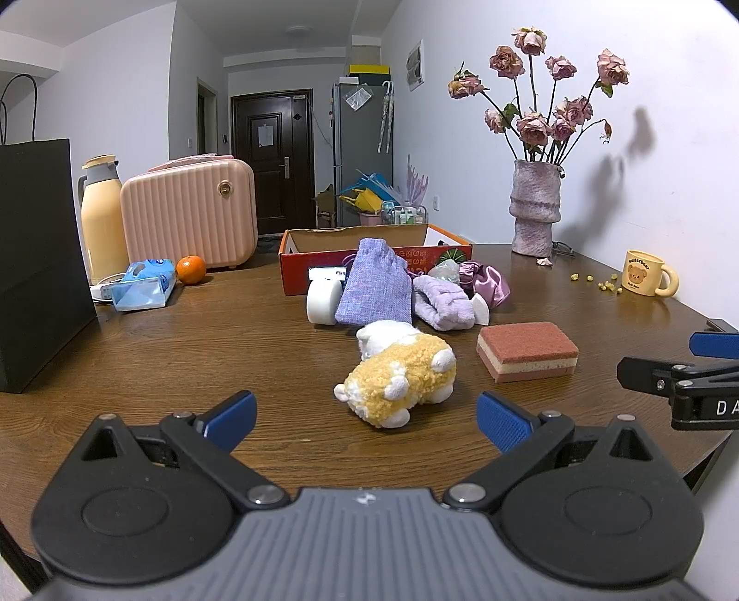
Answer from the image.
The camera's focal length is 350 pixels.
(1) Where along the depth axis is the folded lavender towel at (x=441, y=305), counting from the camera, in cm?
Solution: 41.4cm
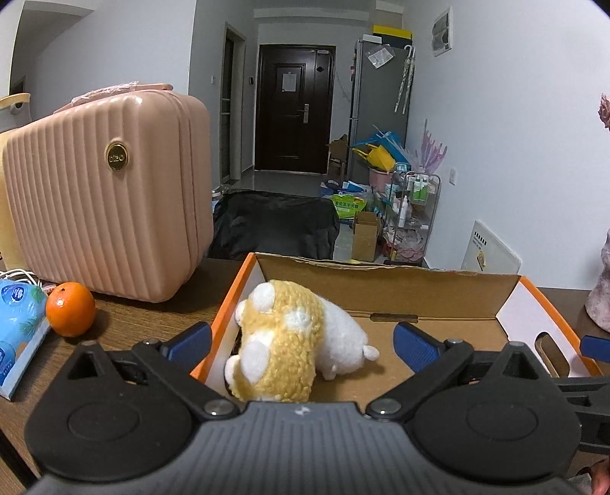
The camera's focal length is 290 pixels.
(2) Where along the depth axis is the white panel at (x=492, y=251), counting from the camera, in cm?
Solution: 103.1cm
